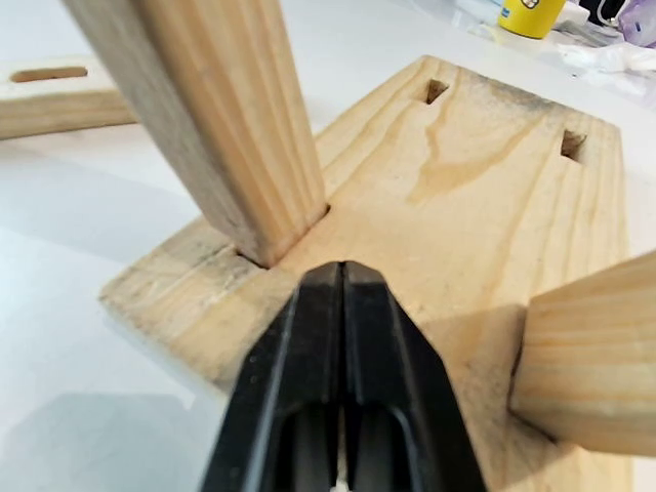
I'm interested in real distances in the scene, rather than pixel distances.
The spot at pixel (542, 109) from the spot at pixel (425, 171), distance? 0.12m
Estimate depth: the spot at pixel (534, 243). 0.12m
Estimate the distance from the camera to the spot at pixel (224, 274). 0.10m
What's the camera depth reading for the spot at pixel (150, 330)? 0.09m
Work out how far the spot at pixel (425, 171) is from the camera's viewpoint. 0.14m
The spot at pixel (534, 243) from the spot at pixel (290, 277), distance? 0.09m
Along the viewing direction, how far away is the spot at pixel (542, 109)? 0.19m
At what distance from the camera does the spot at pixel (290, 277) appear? 0.10m
